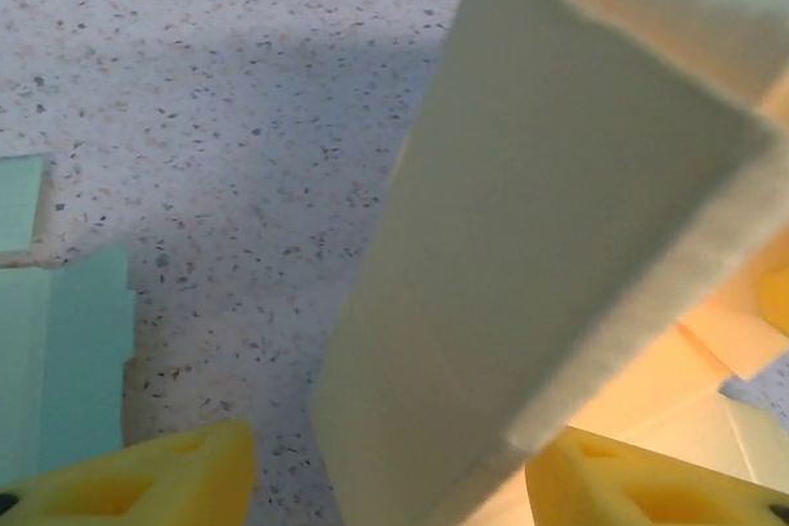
What is the current distance between the fingertips and the green sheet located at <4, 184>? Measure in meters. Digits only. Answer: 0.152
